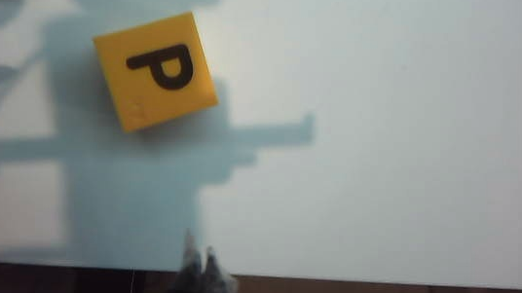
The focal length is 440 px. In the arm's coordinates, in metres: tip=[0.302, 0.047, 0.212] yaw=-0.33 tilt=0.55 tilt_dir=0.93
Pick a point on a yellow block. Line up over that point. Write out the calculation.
Yellow block: at (154, 66)
Going straight down, the gripper lands at: (177, 144)
Error right in the picture ≈ -0.014 m
Error up in the picture ≈ 0.047 m
Picture right, in the arm's axes = (cos(yaw), sin(yaw)) = (cos(-0.33), sin(-0.33)) = (0.946, -0.324)
Picture up, in the arm's axes = (-sin(yaw), cos(yaw)) = (0.324, 0.946)
Move = error right × picture right + error up × picture up = -0.014 × (0.946, -0.324) + 0.047 × (0.324, 0.946) = (0.002, 0.049) m
Target = tip + move = (0.302, 0.047) + (0.002, 0.049) = (0.304, 0.096) m
Length of the move = √(0.002² + 0.049²) = 0.049 m
Lined up before the move (within 0.02 m)? 0.049 ≥ 0.02, so no
